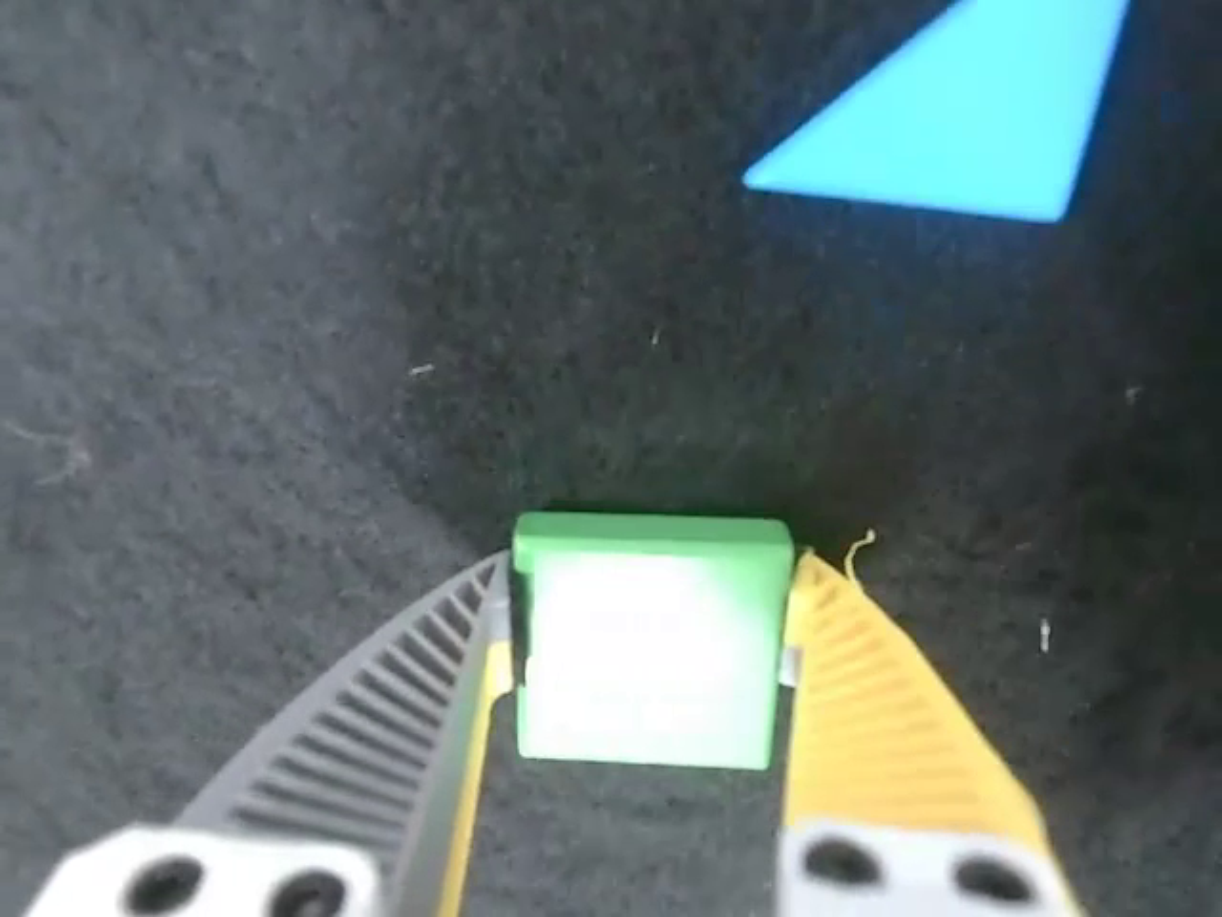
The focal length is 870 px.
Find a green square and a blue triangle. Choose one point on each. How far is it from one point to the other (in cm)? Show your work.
Green square: at (655, 612), depth ≈ 11.1 cm
Blue triangle: at (974, 119), depth ≈ 9.3 cm
Offset in the image plane ≈ 6.5 cm
Depth offset = 11.1 - 9.3 = 1.8 cm
Straight-line distance = √(offset in the image plane² + depth offset²) = √(6.5² + 1.8²) = 6.7 cm
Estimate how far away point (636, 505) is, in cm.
11.5
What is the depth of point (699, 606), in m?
0.11
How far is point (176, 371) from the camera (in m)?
0.11
